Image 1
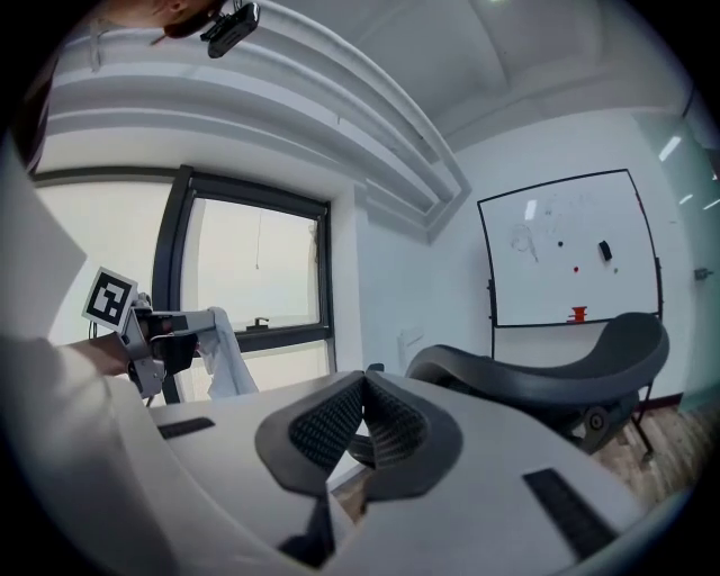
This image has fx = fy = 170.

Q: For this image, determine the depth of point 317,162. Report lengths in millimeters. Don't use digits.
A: Seven hundred seventy-one millimetres.
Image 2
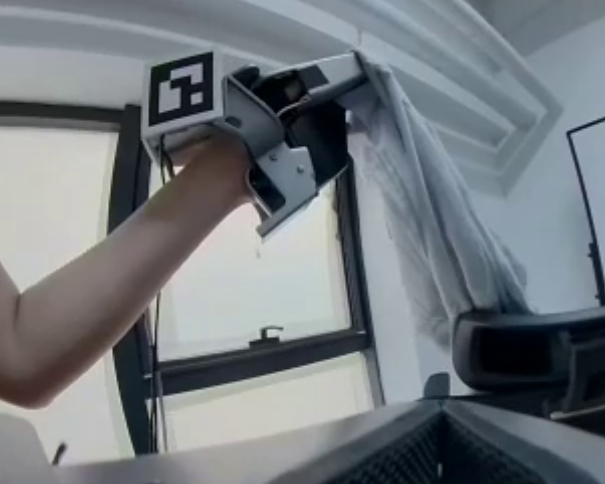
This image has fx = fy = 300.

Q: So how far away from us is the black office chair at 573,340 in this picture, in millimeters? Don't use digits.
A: Two hundred nineteen millimetres.
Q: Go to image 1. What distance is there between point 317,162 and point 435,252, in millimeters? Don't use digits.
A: One thousand two hundred eighty-five millimetres.
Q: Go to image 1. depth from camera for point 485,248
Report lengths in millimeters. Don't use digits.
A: One thousand two hundred seventeen millimetres.
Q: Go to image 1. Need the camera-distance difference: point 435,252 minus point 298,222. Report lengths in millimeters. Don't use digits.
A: Five hundred forty-five millimetres.
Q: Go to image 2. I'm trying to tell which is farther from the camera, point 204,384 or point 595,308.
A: Point 204,384.
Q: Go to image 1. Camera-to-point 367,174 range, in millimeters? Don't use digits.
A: One thousand ninety-eight millimetres.
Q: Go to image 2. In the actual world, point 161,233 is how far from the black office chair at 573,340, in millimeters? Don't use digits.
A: Three hundred ninety-five millimetres.
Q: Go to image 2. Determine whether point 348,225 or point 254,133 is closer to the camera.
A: Point 254,133.
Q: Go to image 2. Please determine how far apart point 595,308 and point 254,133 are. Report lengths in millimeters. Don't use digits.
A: Three hundred fifty-four millimetres.
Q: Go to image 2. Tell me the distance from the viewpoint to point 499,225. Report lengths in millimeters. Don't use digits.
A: One thousand five hundred four millimetres.
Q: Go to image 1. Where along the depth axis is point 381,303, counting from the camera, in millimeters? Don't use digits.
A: One thousand thirty-six millimetres.
